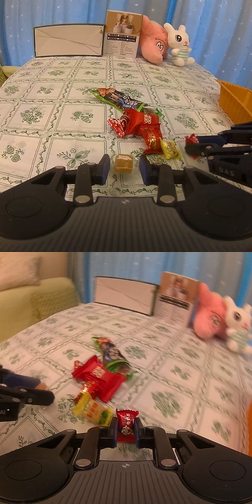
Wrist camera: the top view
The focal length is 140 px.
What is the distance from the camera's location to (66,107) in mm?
254

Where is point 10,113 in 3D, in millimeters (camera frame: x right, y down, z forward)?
(-227, -23, 217)

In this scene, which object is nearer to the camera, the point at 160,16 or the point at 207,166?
the point at 207,166

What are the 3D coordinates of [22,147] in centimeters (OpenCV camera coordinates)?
(-15.5, 3.3, 17.5)

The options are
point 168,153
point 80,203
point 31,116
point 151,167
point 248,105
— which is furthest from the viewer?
point 248,105

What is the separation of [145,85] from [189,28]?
0.560m

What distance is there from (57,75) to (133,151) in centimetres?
28.7

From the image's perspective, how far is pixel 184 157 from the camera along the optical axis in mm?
209

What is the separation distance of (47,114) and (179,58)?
513 mm

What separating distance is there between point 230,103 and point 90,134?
34.4 centimetres

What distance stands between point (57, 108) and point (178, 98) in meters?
0.274

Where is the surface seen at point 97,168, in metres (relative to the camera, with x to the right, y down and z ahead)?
(-0.021, 0.031, 0.101)

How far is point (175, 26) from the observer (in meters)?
0.597

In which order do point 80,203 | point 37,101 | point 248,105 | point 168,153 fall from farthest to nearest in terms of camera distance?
point 248,105 → point 37,101 → point 168,153 → point 80,203

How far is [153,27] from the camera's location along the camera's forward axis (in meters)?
0.469

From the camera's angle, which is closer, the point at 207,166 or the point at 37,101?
the point at 207,166

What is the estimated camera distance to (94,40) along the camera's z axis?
0.442m

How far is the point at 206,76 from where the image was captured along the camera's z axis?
52.7 centimetres

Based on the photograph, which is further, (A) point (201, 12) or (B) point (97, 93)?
(A) point (201, 12)

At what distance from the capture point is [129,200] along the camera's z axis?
61 millimetres

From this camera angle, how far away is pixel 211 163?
0.137 meters

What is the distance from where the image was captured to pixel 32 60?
0.411m

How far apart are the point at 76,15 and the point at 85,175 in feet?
2.973
